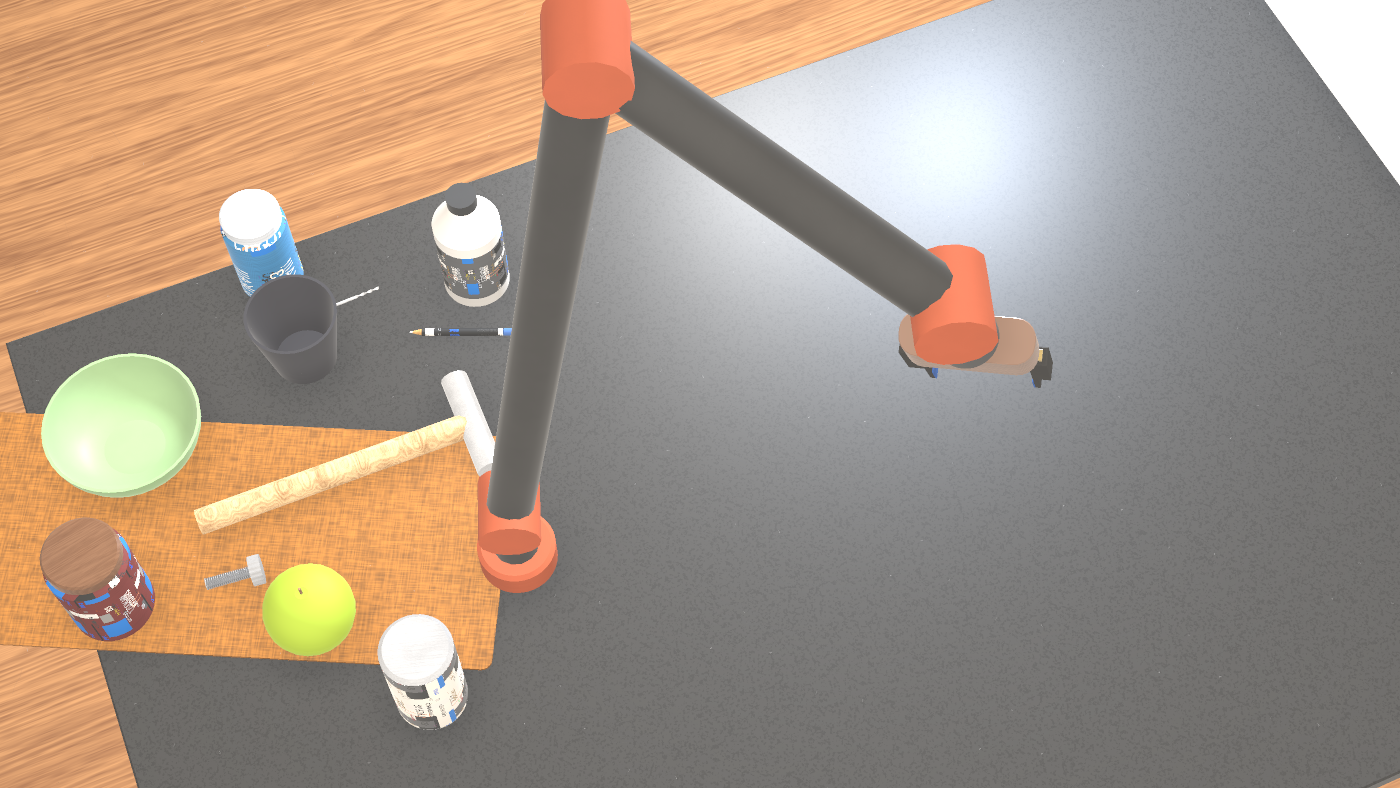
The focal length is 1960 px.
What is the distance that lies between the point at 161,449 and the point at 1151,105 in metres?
1.10

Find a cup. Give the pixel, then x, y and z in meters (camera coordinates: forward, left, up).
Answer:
(294, 326), at (1.981, 0.410, 0.068)

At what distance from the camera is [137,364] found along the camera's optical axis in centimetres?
192.3

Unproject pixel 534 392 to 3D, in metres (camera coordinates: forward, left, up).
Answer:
(1.543, 0.130, 0.001)

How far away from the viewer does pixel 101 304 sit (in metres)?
2.74

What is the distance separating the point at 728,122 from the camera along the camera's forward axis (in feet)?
4.05

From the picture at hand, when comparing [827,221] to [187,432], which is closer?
[827,221]

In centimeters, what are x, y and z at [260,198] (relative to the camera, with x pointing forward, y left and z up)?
(192.6, 43.2, 19.2)

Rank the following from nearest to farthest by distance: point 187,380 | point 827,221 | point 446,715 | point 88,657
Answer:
point 827,221 → point 446,715 → point 187,380 → point 88,657

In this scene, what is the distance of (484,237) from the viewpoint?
1916mm

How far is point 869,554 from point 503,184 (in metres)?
0.57

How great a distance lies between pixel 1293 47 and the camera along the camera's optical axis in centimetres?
216.2

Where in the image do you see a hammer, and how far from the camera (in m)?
(366, 460), 1.892 m

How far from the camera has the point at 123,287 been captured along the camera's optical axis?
2.76 m

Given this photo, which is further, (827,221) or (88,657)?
(88,657)

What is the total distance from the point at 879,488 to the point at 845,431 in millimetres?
70

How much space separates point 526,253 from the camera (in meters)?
1.39

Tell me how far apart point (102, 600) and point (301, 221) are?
1.15 m

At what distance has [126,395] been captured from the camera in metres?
1.94
